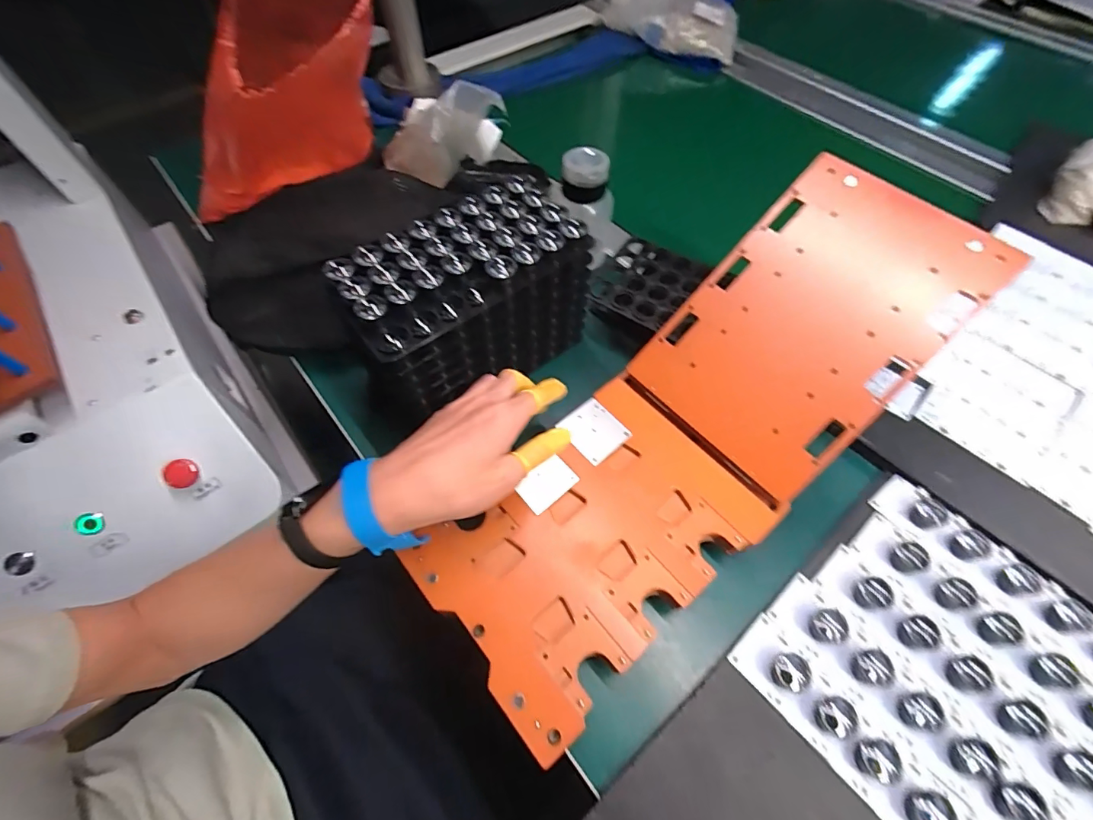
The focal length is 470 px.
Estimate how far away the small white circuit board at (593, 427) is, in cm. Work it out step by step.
Opposite edges: (575, 409), (614, 452)
Physical span ≈ 4.8 cm
Span in pixels = √((614 - 575)² + (452 - 409)²) = 58 px
Depth = focal length × physical span / span in pixels = 470 × 4.8 / 58 = 38.9 cm
